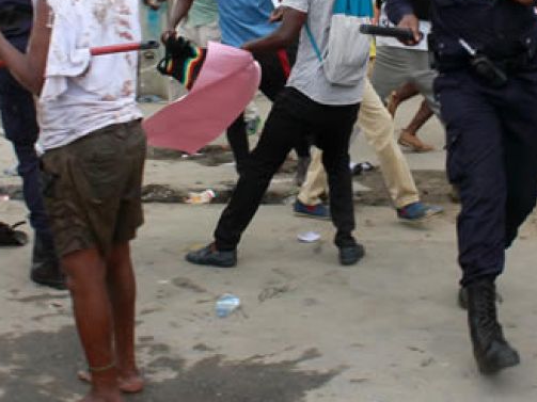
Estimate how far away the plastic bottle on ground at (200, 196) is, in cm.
674.6
